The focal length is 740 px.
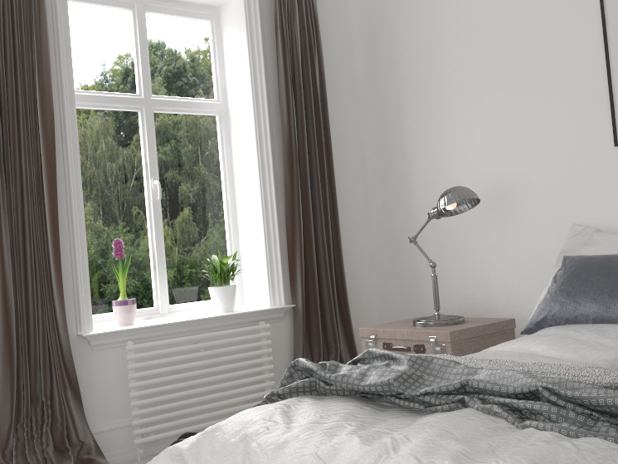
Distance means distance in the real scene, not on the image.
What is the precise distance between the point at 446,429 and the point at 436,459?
0.17 m

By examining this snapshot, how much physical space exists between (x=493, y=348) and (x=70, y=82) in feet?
8.09

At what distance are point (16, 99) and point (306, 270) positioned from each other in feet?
6.25

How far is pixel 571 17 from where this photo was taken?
370 cm

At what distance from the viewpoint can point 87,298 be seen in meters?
3.76

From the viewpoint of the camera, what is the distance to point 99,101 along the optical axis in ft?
13.8

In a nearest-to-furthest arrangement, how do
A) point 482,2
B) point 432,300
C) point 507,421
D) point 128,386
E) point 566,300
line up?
1. point 507,421
2. point 566,300
3. point 128,386
4. point 482,2
5. point 432,300

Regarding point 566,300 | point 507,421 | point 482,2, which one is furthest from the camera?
point 482,2

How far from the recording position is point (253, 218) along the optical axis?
4552mm

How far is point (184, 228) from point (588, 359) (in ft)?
8.63

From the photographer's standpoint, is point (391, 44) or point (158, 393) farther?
point (391, 44)

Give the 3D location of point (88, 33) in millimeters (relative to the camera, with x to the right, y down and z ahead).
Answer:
(-1267, -1139, 4216)

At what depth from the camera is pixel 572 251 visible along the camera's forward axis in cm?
348

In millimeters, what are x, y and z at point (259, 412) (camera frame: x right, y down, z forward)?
(-149, 542, 2205)

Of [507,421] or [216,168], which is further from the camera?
[216,168]

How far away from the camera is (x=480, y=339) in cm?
365

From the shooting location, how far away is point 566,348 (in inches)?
107

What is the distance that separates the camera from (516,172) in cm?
401

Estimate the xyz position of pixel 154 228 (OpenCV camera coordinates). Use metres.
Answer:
(-0.91, -0.02, 4.34)

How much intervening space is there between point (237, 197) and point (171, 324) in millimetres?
1079

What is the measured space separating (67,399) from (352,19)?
3.04 m

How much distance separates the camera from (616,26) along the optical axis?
138 inches

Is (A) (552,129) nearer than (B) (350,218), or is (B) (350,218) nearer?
(A) (552,129)
